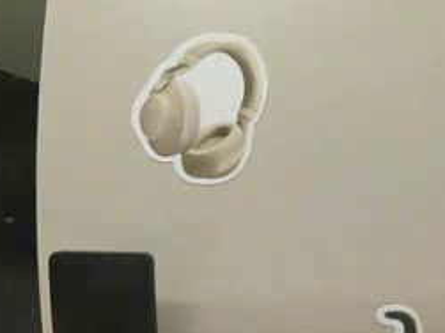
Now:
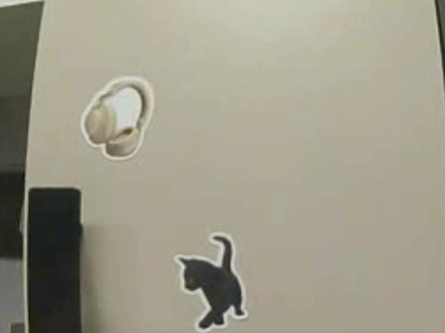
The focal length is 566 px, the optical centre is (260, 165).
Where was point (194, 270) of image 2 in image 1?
out of view
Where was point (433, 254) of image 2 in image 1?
out of view
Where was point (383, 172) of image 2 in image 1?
out of view
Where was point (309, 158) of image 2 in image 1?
out of view
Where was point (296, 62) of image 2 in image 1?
out of view
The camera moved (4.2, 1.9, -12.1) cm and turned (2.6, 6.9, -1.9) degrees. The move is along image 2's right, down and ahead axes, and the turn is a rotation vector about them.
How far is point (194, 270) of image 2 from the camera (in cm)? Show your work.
In image 1: out of view, so can't triangulate
Depth ≈ 30.6 cm
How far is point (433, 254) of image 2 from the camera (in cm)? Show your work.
In image 1: out of view, so can't triangulate
Depth ≈ 29.1 cm
